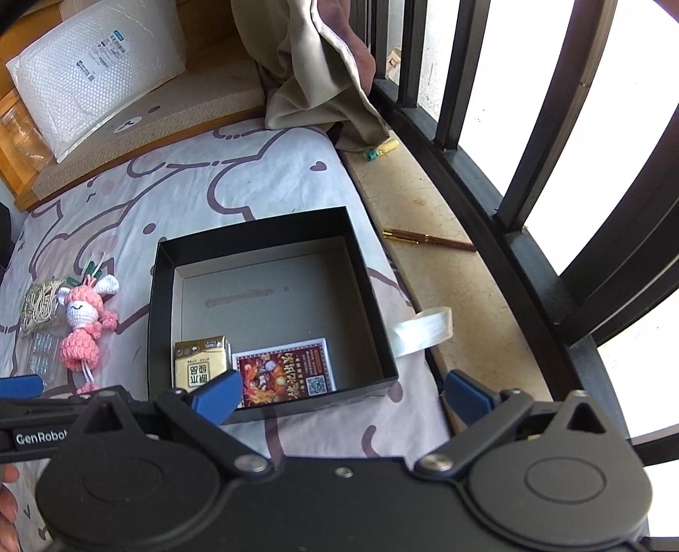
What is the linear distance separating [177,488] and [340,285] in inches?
10.04

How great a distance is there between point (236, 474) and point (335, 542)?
2.4 centimetres

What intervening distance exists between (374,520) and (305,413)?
0.21 meters

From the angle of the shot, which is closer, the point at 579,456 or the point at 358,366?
the point at 579,456

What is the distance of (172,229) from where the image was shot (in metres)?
0.36

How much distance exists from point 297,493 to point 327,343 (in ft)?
0.73

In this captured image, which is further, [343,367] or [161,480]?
[343,367]

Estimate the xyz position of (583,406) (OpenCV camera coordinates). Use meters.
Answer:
(0.067, 0.032, 0.066)

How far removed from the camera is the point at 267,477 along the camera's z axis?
0.167ft

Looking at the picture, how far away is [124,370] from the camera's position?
0.910 ft

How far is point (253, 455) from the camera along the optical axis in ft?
0.19

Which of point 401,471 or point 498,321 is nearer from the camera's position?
point 401,471

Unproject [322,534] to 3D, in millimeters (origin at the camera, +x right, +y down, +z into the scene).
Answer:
(-4, 37, 38)

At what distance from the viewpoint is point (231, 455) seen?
0.06 m

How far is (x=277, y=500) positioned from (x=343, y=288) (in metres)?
0.25

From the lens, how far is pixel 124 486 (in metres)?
0.04

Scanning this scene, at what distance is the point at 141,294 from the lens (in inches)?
12.55

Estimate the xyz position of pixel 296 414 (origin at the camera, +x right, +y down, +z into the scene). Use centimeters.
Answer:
(-4.1, 9.8, 24.2)

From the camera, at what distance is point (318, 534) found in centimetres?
3.8

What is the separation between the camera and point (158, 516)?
0.116 feet
